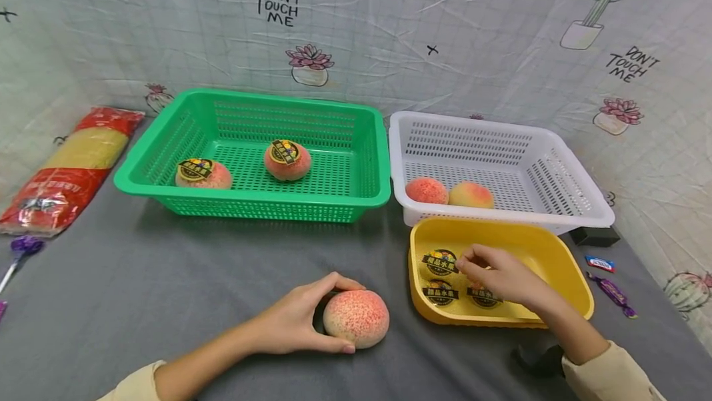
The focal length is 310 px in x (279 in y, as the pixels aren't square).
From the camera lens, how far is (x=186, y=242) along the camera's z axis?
1.541 feet

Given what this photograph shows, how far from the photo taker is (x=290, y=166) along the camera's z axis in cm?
52.1

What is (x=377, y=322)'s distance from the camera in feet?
1.163

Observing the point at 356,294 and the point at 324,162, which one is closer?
the point at 356,294

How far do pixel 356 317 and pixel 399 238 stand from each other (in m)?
0.189

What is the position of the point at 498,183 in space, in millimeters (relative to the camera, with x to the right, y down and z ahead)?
(301, -41, 637)

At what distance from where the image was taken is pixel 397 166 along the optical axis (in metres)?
0.484

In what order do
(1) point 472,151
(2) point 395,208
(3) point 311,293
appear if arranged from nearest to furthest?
(3) point 311,293 < (2) point 395,208 < (1) point 472,151

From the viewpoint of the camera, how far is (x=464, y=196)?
50.1cm

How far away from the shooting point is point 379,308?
36.2 cm

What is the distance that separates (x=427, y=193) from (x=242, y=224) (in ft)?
0.964

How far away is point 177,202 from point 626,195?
79.8 centimetres

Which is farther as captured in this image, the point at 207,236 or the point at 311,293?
the point at 207,236

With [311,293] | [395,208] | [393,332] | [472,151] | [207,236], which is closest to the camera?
[311,293]

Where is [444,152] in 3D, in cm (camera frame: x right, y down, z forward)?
(18.3, -11.0, 63.0)

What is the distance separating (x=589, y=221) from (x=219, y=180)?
0.567 metres

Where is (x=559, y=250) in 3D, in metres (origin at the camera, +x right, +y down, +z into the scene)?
(0.302, 0.082, 0.446)

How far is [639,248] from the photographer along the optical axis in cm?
56.0

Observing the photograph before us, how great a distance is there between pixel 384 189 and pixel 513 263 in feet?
0.639

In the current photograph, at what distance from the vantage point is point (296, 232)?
50.1 centimetres

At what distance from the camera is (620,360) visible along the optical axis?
0.938 feet

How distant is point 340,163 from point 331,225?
0.159 m
